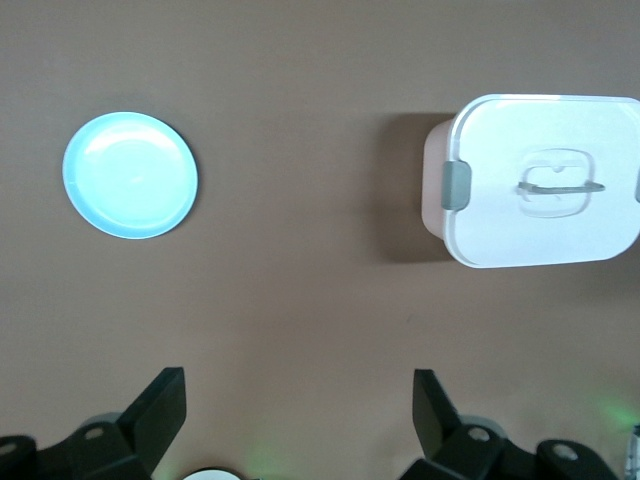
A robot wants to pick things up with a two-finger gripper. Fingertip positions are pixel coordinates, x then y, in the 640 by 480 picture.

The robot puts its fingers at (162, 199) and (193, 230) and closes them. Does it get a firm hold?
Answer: Yes

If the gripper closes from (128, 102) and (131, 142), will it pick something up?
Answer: Yes

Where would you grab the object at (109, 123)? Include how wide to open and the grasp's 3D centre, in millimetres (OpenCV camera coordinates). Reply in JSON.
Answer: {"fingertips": [[116, 106], [124, 138]], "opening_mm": 46, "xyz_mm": [-295, -178, 561]}

